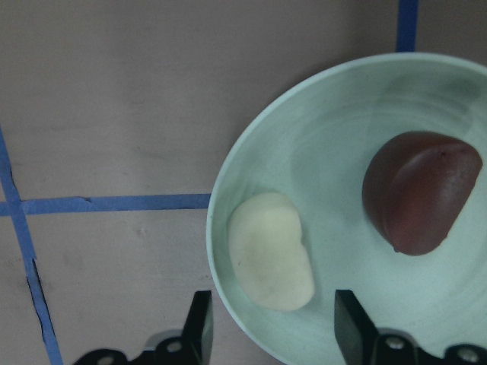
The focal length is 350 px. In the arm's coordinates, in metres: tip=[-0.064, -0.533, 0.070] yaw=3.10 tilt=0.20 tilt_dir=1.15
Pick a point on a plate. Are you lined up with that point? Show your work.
Plate: at (308, 148)
Going straight down, the gripper lands at: (272, 275)
Gap right in the image: about 0.019 m
Gap up in the image: about 0.062 m
Image right, in the arm's axes = (cos(yaw), sin(yaw)) = (cos(3.10), sin(3.10)) = (-0.999, 0.042)
Image up, in the arm's axes = (-sin(yaw), cos(yaw)) = (-0.042, -0.999)
Move = gap right * image right + gap up * image up = 0.019 * (-0.999, 0.042) + 0.062 * (-0.042, -0.999) = (-0.022, -0.061) m
New position = tip + move = (-0.064, -0.533) + (-0.022, -0.061) = (-0.086, -0.594) m
Distance to move = sqrt((-0.022)^2 + (-0.061)^2) = 0.065 m
Lined up (within 0.02 m)? 0.065 >= 0.02, so no
